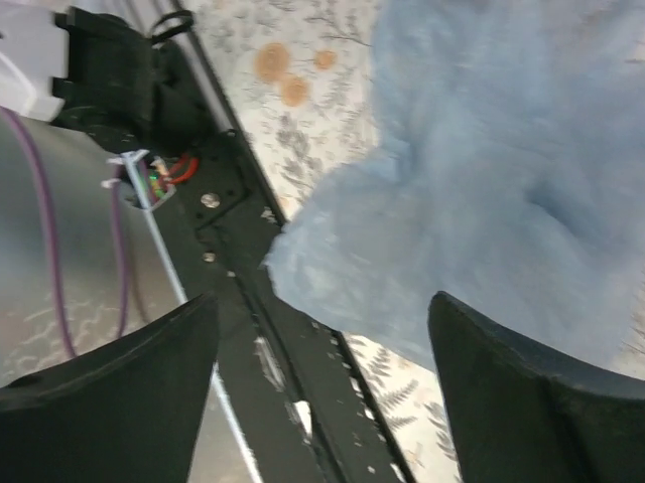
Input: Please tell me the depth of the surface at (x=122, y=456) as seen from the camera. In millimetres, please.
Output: about 79 millimetres
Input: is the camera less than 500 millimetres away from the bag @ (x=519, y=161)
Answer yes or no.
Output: yes
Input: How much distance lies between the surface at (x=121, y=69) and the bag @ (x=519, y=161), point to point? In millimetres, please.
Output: about 295 millimetres
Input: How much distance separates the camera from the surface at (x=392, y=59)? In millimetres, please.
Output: about 344 millimetres
